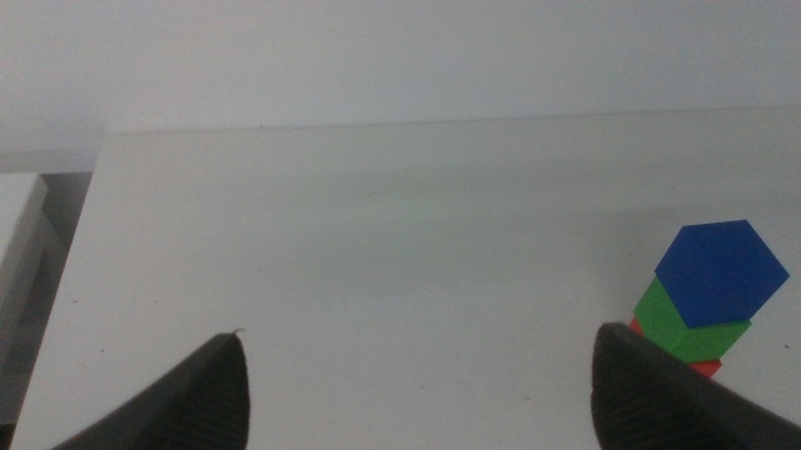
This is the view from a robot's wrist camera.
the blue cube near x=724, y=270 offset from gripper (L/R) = 20.0 centimeters to the right.
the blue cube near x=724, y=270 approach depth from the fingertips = 22.5 centimeters.
